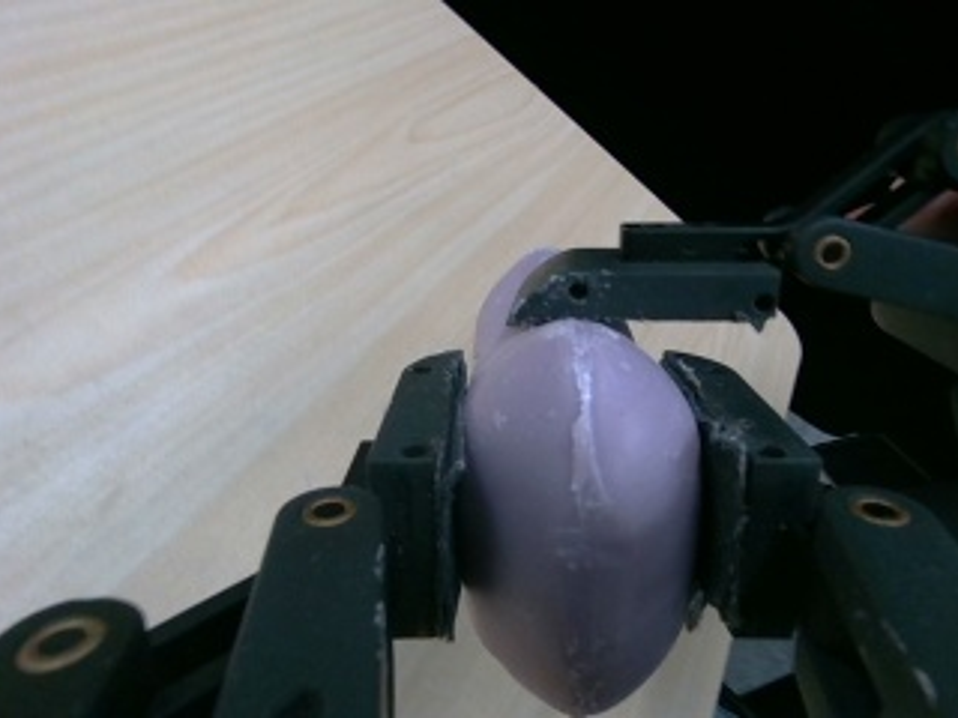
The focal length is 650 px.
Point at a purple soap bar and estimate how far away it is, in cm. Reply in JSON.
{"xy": [579, 486], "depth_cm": 7.1}
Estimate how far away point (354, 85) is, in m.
0.330
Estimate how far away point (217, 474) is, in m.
0.201
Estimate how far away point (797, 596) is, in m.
0.077
